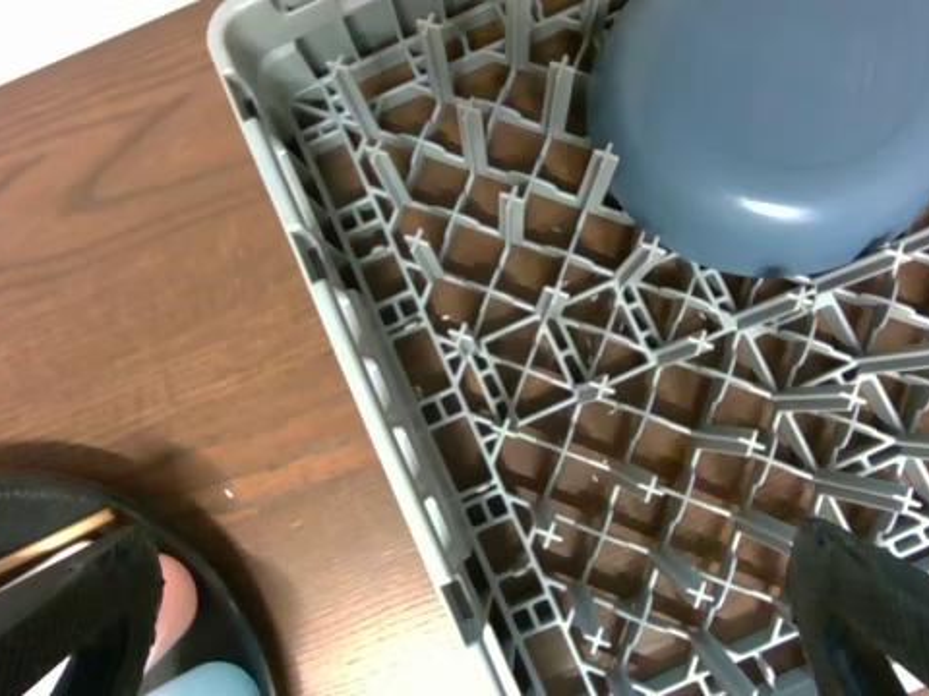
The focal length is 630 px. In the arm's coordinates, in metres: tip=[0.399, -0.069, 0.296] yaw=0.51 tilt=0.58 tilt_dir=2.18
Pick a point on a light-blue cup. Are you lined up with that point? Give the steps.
Light-blue cup: pixel (780, 109)
Going straight down, the gripper lands at: (502, 471)
Gap right in the image ≈ 0.139 m
Gap up in the image ≈ 0.181 m
Image right, in the arm's axes = (cos(yaw), sin(yaw)) = (cos(0.51), sin(0.51)) = (0.873, 0.488)
Image up, in the arm's axes = (-sin(yaw), cos(yaw)) = (-0.488, 0.873)
Move = gap right × image right + gap up × image up = 0.139 × (0.873, 0.488) + 0.181 × (-0.488, 0.873) = (0.033, 0.226) m
New position = tip + move = (0.399, -0.069) + (0.033, 0.226) = (0.432, 0.157) m
Length of the move = √(0.033² + 0.226²) = 0.228 m
Lined up (within 0.02 m)? 0.228 ≥ 0.02, so no
